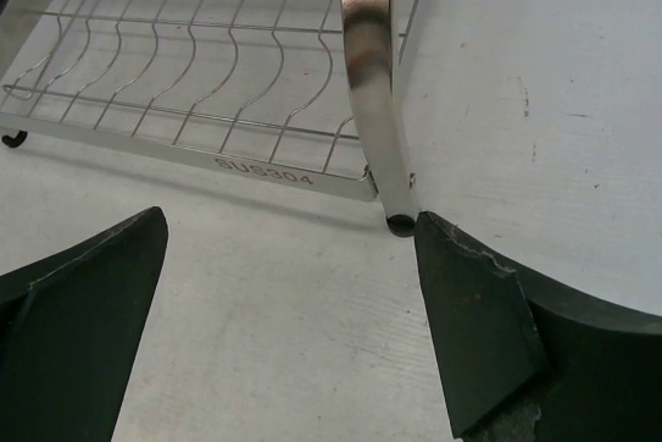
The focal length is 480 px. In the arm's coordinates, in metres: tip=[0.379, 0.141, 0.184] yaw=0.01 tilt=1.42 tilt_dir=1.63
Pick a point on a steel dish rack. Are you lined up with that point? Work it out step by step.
Steel dish rack: pixel (233, 34)
Where the gripper would land if it went straight down: (376, 328)
Gap right in the image ≈ -0.110 m
Gap up in the image ≈ 0.257 m
Image right, in the arm's axes = (cos(yaw), sin(yaw)) = (cos(0.01), sin(0.01)) = (1.000, 0.010)
Image up, in the arm's axes = (-sin(yaw), cos(yaw)) = (-0.010, 1.000)
Move = gap right × image right + gap up × image up = -0.110 × (1.000, 0.010) + 0.257 × (-0.010, 1.000) = (-0.113, 0.256) m
New position = tip + move = (0.379, 0.141) + (-0.113, 0.256) = (0.266, 0.397) m
Length of the move = √((-0.113)² + 0.256²) = 0.280 m
Lined up (within 0.02 m)? 0.280 ≥ 0.02, so no
